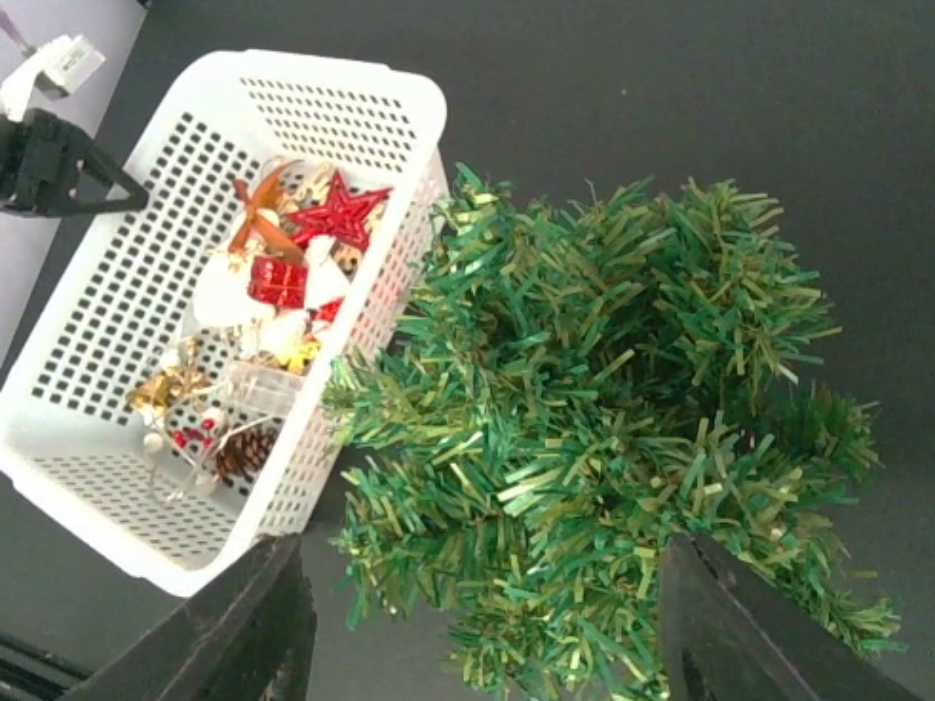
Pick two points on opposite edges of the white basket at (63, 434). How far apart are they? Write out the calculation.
Real size ≈ 35.3 cm
Edge pixels: (107, 557), (338, 61)
Apparent size = sqrt((338 - 107)^2 + (557 - 61)^2) = 547 px
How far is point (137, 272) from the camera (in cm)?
58.3
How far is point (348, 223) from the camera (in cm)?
58.0
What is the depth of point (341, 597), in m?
0.49
